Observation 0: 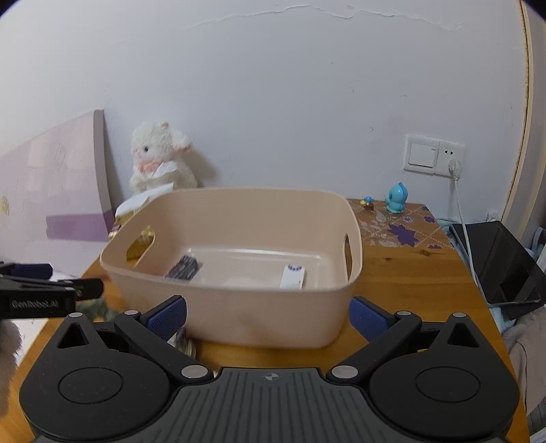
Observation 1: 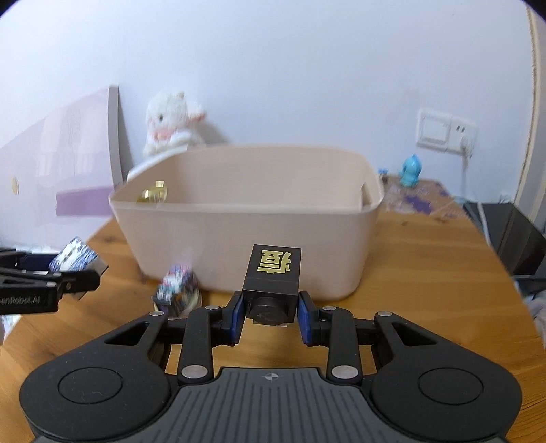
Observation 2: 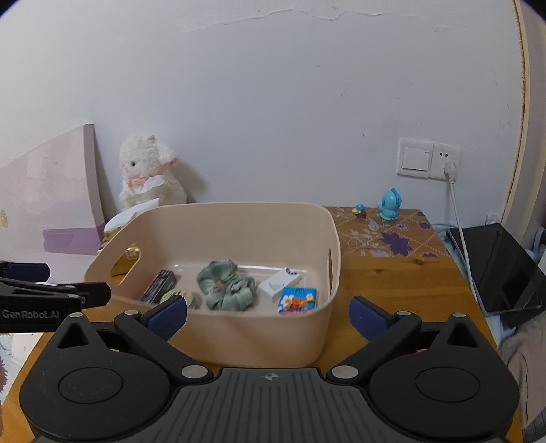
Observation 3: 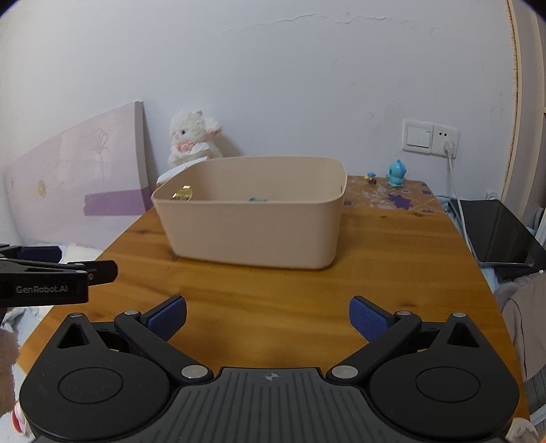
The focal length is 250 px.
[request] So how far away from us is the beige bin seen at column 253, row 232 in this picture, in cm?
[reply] 34.4 cm
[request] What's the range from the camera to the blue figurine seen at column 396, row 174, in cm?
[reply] 60.3 cm
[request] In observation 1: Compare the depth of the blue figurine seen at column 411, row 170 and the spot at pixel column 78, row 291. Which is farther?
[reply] The blue figurine seen at column 411, row 170
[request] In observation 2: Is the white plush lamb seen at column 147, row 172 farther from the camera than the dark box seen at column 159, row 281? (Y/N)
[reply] Y
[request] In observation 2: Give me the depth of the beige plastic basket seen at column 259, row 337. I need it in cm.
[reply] 21.8 cm
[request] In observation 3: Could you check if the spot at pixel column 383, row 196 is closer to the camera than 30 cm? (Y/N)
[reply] N
